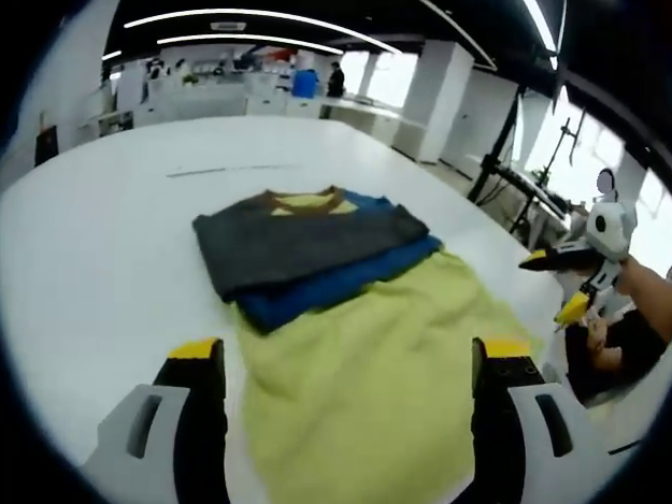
Is the spot at <467, 331> or the spot at <447, 126> the nearer one? Tell me briefly. -> The closer one is the spot at <467, 331>.
What's the distance from my viewpoint to the spot at <255, 419>? I need it in m. Tell me briefly. -> 0.122m or so.
What depth would a depth sensor at the camera report for the spot at <423, 160>? I need it in m. Tell me briefly. -> About 3.800m.
